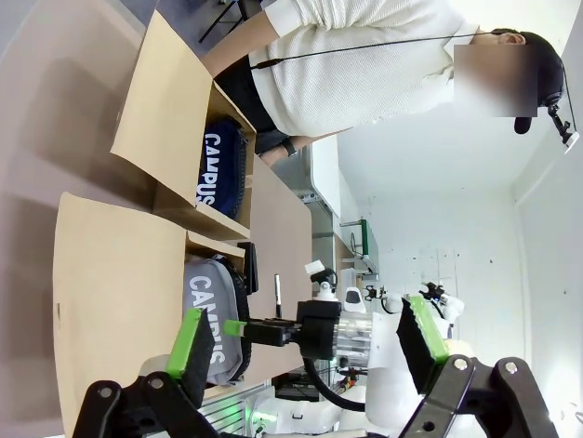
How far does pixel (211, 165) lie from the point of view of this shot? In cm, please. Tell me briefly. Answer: In camera coordinates, pixel (211, 165) has a depth of 60.1 centimeters.
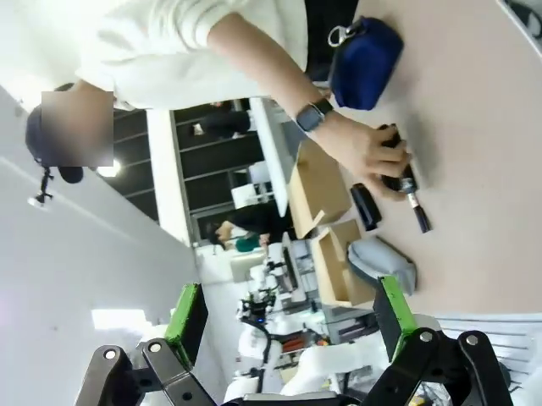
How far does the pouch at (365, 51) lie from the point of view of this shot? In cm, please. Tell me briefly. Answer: In camera coordinates, the pouch at (365, 51) has a depth of 44.0 centimeters.
